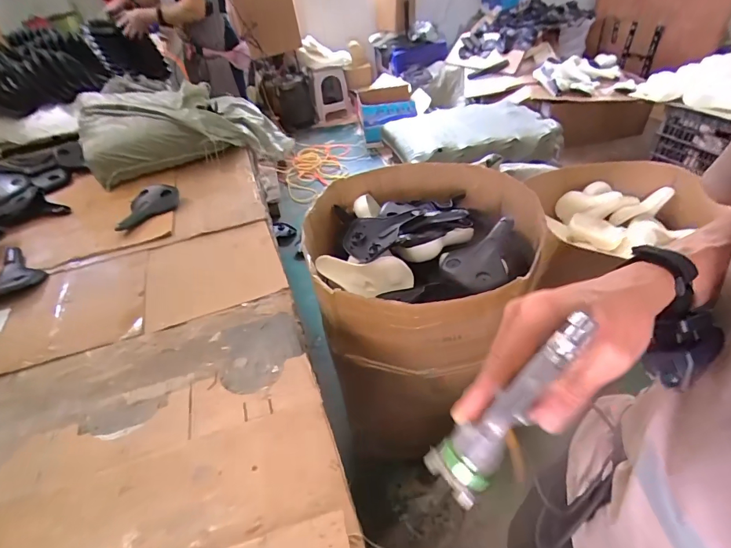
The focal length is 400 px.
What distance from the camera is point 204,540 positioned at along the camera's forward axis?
0.580 meters

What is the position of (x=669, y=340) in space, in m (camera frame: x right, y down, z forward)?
(0.215, 0.047, 0.284)

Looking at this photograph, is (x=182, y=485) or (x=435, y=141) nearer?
(x=182, y=485)

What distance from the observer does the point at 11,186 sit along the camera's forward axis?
157.5cm

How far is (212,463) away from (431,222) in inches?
32.20

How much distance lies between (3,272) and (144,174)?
2.030 ft

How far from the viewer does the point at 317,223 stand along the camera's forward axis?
1.237 meters

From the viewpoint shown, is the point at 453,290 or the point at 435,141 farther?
the point at 435,141

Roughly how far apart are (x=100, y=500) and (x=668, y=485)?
0.761 meters

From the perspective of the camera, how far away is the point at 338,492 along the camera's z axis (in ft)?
2.088

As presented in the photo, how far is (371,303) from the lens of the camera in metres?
0.903

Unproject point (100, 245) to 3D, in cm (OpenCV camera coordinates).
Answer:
(-84.9, -9.0, 128.4)

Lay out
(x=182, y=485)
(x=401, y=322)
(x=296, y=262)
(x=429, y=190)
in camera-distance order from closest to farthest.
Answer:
(x=182, y=485), (x=401, y=322), (x=429, y=190), (x=296, y=262)

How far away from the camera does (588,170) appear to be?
1.757m

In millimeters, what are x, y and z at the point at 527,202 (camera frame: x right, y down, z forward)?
(505, -222, 1246)

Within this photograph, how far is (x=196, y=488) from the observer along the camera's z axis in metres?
0.645

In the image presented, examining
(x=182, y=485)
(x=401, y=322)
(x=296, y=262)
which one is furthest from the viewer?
(x=296, y=262)

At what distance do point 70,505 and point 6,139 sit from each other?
6.857 ft

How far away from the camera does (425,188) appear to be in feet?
4.545

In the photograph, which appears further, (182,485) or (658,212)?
(658,212)

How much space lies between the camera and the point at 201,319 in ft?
3.221

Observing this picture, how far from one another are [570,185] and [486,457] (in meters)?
1.799

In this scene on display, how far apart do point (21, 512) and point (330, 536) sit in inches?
19.59
